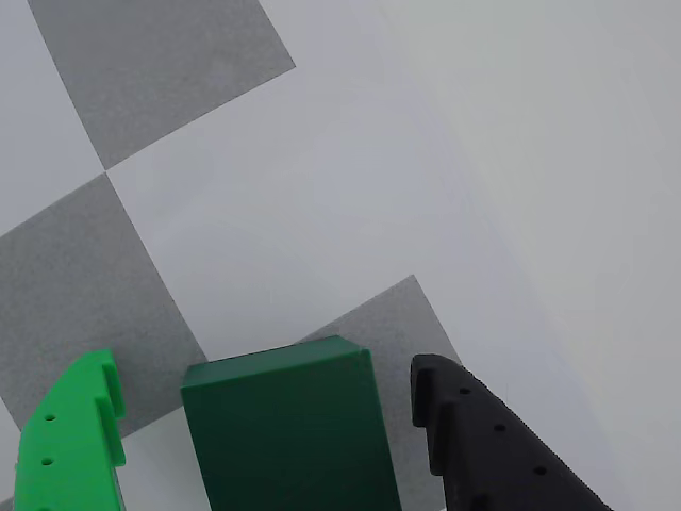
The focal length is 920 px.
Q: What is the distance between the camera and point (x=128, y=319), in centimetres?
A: 16.3 centimetres
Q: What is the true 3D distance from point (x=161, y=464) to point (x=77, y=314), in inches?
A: 1.2 inches
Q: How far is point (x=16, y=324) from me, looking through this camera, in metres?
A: 0.162 metres
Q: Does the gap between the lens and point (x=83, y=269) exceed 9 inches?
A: No
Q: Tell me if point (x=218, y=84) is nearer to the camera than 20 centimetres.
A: Yes
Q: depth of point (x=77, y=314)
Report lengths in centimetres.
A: 16.3 centimetres
